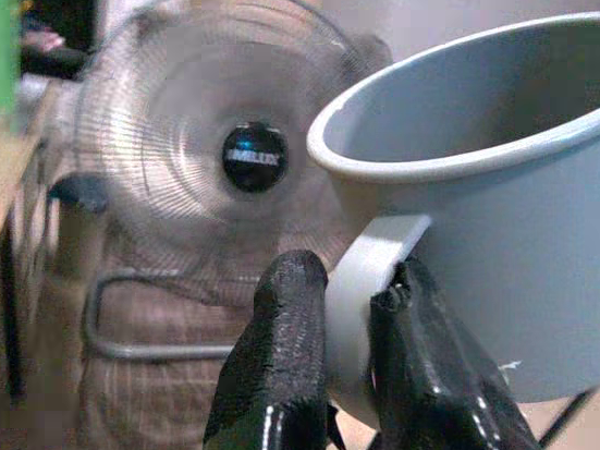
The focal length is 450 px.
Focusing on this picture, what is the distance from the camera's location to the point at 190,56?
52.9 cm

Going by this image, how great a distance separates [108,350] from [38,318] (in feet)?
1.278

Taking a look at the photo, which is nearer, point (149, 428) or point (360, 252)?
point (360, 252)

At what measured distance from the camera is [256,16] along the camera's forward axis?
0.544 metres

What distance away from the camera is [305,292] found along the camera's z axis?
0.255ft

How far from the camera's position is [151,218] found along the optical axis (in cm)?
58.5

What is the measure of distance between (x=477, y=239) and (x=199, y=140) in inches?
19.77

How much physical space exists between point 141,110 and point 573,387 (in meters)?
0.531

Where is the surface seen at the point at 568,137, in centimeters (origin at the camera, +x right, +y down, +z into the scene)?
(4.6, -1.5, 7.4)

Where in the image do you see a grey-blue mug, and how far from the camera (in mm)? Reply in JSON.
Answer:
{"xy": [501, 205], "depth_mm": 83}

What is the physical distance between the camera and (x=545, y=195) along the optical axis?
81mm

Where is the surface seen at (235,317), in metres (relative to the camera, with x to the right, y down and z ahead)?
(-0.099, 0.143, 0.684)

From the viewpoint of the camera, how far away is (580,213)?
0.084 meters

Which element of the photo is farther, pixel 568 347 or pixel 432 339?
pixel 568 347

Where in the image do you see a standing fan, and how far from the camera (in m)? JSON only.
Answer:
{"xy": [219, 160], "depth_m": 0.558}

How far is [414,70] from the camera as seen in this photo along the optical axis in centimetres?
15.3

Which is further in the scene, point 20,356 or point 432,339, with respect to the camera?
point 20,356

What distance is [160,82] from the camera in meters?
0.526

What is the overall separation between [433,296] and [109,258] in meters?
0.739
